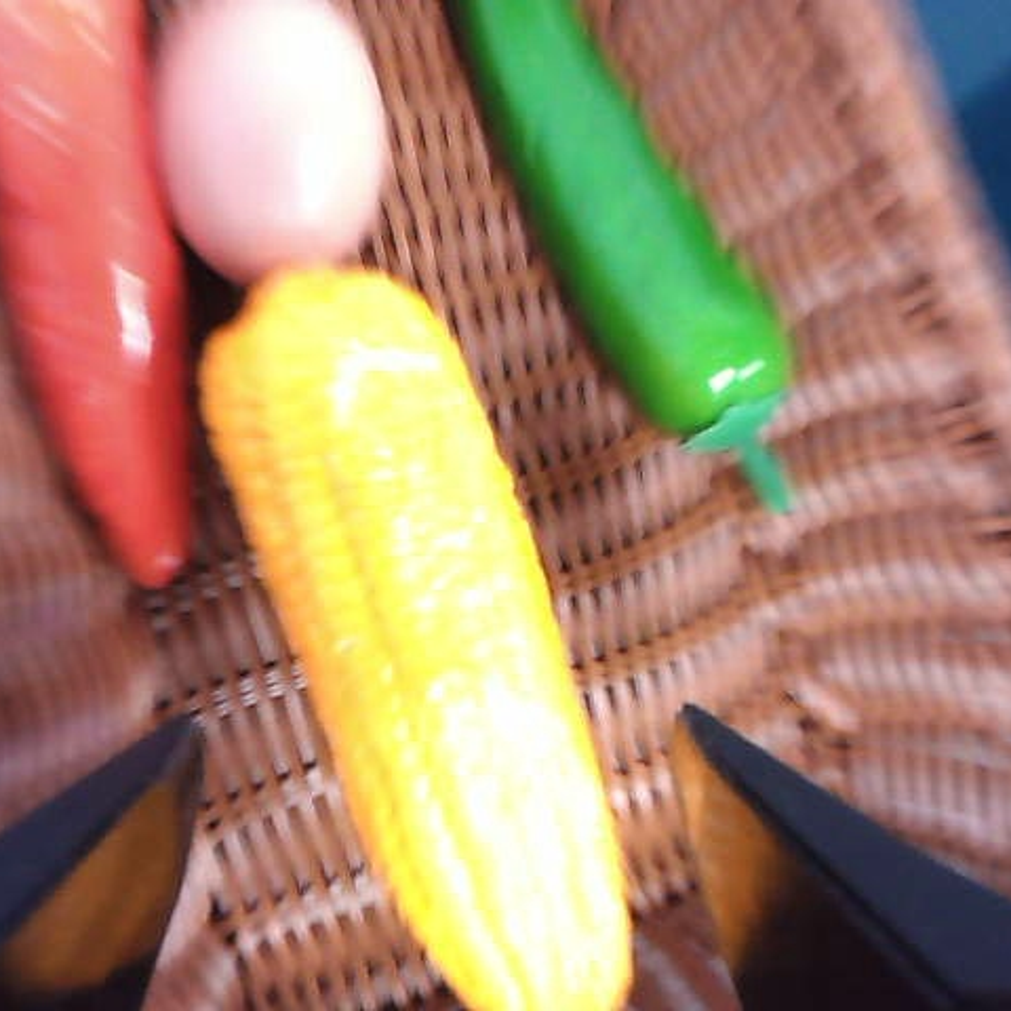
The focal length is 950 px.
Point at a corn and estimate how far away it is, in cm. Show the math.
Location: (415, 656)
Edge pixels: (313, 692), (549, 603)
Span in pixels = √((549 - 313)² + (692 - 603)²) = 252 px
True span ≈ 4.3 cm
Distance from the camera = focal length · true span / span in pixels = 950 · 4.3 / 252 = 16.2 cm
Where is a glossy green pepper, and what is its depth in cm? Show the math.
Location: (626, 222)
Edge pixels: (564, 291), (699, 201)
Span in pixels = √((699 - 564)² + (291 - 201)²) = 162 px
True span ≈ 3.2 cm
Distance from the camera = focal length · true span / span in pixels = 950 · 3.2 / 162 = 18.8 cm
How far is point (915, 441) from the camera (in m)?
0.18
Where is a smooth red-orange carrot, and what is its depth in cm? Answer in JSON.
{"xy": [81, 274], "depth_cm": 16.9}
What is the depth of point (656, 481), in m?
0.21
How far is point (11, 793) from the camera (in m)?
0.14
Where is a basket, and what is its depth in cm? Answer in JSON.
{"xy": [845, 632], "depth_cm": 20.1}
